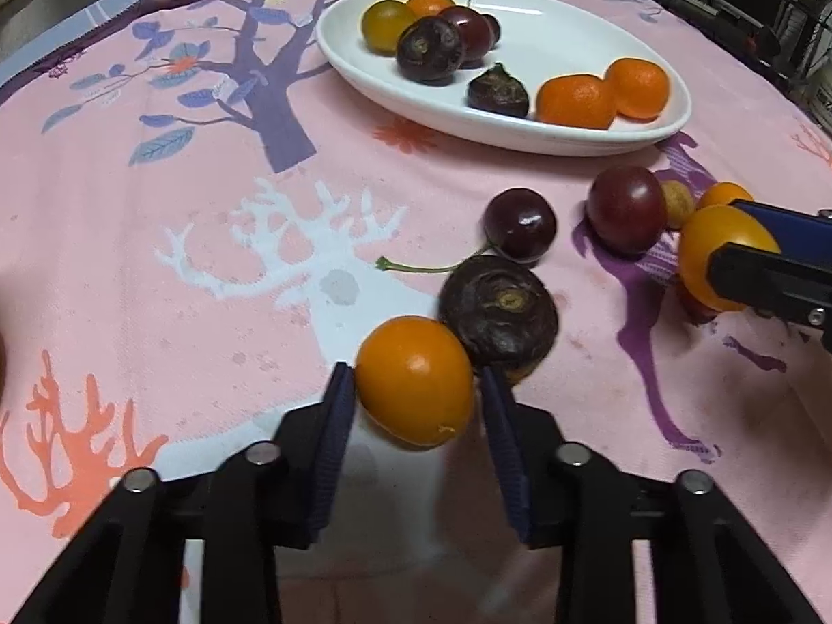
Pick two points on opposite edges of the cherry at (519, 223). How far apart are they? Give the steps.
Physical size ≈ 2.9 cm
Opposite edges: (486, 207), (553, 241)
Size in pixels = √((553 − 486)² + (241 − 207)²) = 75 px
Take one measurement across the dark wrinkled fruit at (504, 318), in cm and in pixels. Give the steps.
Physical size ≈ 4.2 cm
Opposite edges: (461, 264), (540, 362)
Size in pixels = √((540 − 461)² + (362 − 264)²) = 126 px
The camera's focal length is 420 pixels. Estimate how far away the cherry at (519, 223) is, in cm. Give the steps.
Depth = focal length × physical size / size in pixels = 420 × 2.9 / 75 = 16.2 cm
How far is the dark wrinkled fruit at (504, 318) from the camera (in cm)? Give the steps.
Depth = focal length × physical size / size in pixels = 420 × 4.2 / 126 = 14.0 cm
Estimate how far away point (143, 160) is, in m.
0.19
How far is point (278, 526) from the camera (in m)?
0.07
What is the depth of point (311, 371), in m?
0.14
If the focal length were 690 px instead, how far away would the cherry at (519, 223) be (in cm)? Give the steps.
Depth = focal length × physical size / size in pixels = 690 × 2.9 / 75 = 26.7 cm
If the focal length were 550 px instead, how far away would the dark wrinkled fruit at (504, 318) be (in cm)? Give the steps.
Depth = focal length × physical size / size in pixels = 550 × 4.2 / 126 = 18.3 cm
